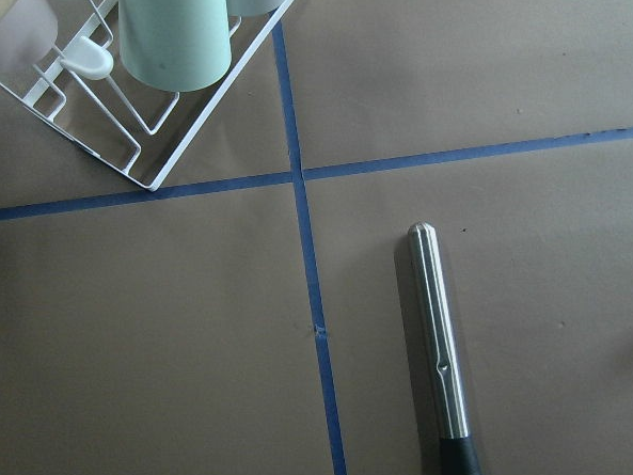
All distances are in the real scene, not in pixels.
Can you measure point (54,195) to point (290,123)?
20.8 centimetres
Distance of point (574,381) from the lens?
41.5 centimetres
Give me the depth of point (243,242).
42.1 centimetres
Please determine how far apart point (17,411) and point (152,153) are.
23.4 centimetres
